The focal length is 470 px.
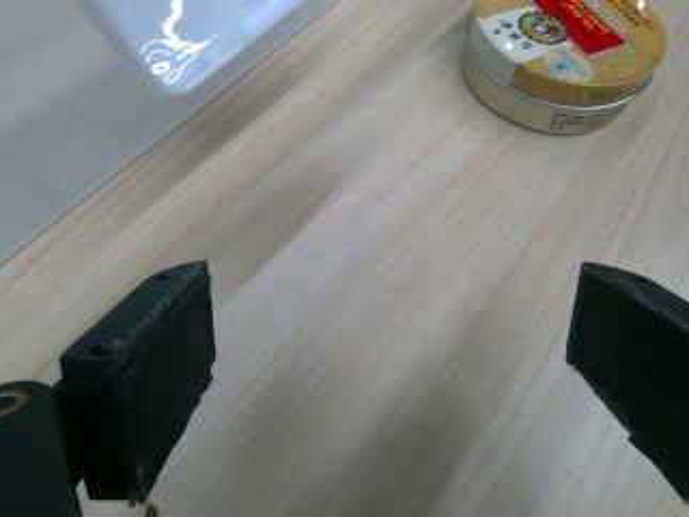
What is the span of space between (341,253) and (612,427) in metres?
0.092

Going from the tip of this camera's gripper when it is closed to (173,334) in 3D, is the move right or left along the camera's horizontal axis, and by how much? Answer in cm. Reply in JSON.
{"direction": "left", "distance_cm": 4.0}

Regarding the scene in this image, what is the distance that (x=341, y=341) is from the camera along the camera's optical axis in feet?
0.446

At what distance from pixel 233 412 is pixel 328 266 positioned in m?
0.051

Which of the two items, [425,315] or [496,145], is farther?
[496,145]

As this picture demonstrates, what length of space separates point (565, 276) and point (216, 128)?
130 millimetres

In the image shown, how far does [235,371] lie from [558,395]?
0.300 feet

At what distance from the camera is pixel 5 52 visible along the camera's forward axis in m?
0.182

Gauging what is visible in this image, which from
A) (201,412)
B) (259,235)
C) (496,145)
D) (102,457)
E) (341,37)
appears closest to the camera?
(102,457)

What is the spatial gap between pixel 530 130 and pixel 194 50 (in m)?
0.124

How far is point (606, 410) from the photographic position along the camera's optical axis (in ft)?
0.425

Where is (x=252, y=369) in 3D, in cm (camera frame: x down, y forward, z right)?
(3.1, 13.2, -2.6)

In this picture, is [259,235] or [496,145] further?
[496,145]

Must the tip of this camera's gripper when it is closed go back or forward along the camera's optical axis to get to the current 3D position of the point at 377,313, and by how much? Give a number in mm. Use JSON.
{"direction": "forward", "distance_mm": 27}

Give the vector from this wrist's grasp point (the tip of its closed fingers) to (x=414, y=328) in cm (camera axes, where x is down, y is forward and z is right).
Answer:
(1.3, 2.5, 1.0)

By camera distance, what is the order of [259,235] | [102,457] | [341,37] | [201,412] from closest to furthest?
[102,457], [201,412], [259,235], [341,37]

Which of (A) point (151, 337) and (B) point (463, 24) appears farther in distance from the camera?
(B) point (463, 24)

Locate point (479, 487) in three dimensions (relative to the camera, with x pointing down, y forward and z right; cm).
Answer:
(5.9, 12.0, 3.5)

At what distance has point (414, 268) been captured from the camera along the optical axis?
0.484 ft

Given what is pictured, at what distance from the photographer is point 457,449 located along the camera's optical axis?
4.89 inches

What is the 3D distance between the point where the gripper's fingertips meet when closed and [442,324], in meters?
0.034

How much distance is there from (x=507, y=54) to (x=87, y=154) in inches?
5.82

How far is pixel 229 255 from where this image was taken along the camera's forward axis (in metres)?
0.147

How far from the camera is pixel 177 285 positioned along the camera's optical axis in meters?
0.084

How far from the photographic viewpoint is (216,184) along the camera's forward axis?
159mm

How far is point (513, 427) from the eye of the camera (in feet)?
0.417

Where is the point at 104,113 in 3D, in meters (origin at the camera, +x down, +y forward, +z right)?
(-0.053, 0.170, -0.087)
